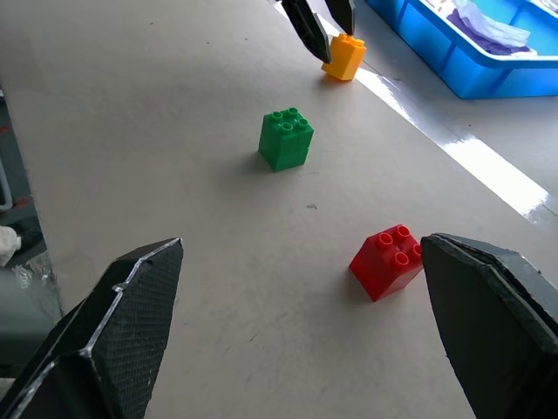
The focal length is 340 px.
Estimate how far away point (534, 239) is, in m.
0.273
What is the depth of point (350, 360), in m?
0.195
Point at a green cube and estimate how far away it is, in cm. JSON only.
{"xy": [285, 137], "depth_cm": 25.7}
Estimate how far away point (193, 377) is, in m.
0.178
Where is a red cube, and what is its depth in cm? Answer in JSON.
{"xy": [388, 261], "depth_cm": 20.4}
